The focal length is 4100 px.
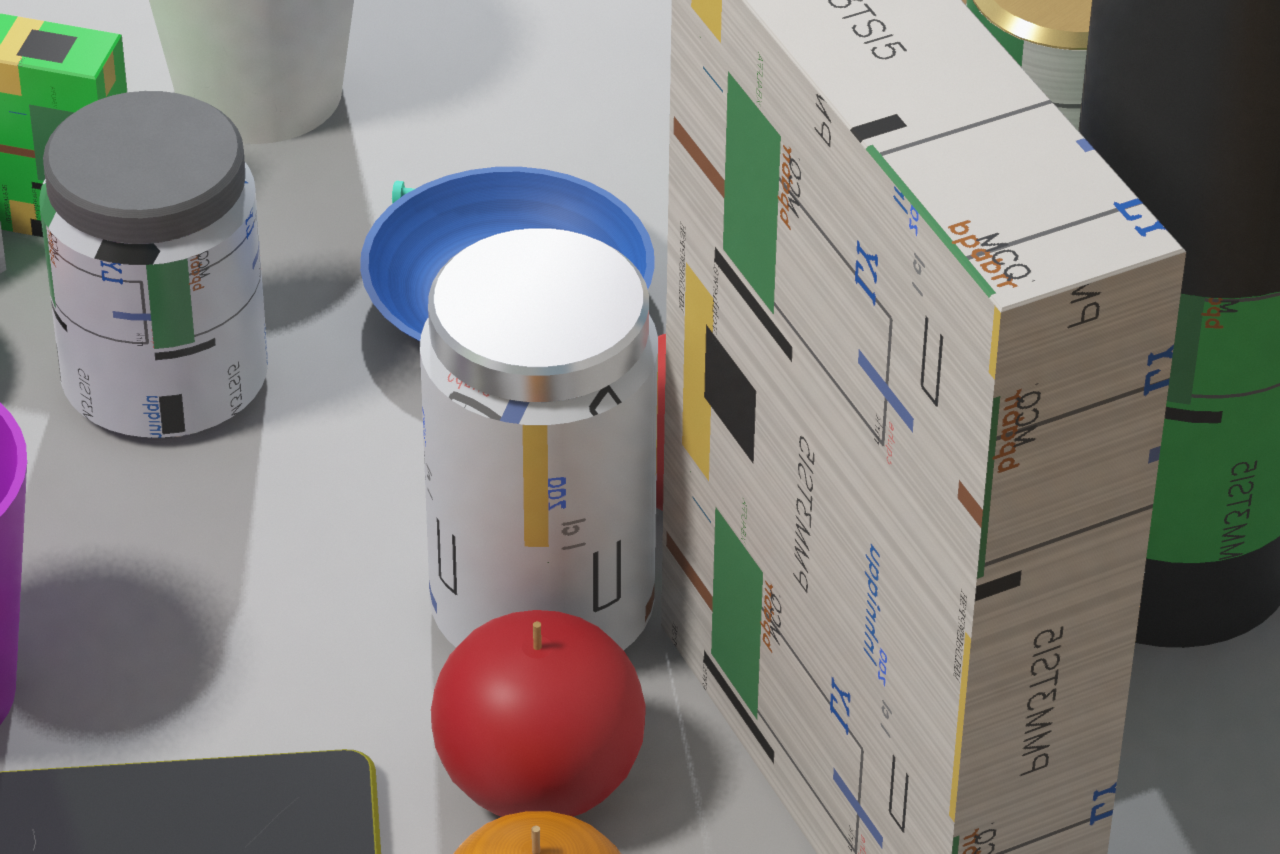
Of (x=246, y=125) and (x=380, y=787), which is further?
(x=246, y=125)

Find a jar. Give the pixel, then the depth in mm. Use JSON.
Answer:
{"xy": [153, 264], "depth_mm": 1375}

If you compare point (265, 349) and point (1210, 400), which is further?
point (265, 349)

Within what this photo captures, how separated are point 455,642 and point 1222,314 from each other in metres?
0.278

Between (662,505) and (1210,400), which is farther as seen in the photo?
(662,505)

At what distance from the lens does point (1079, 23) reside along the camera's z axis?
143.6 cm

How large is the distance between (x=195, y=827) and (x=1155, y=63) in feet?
1.259

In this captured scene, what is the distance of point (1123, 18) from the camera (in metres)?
1.224

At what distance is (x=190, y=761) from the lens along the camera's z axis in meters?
1.315

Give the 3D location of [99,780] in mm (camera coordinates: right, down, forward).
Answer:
(-173, 113, 1309)

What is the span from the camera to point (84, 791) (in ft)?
4.284

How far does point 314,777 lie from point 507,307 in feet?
0.541

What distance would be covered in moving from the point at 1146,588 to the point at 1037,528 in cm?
24.5

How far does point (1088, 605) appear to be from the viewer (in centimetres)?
114.7

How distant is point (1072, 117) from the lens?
145.3 centimetres

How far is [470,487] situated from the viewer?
1298 mm

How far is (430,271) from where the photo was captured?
1.497 m

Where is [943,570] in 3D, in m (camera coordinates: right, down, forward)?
(0.084, 0.040, 1.135)
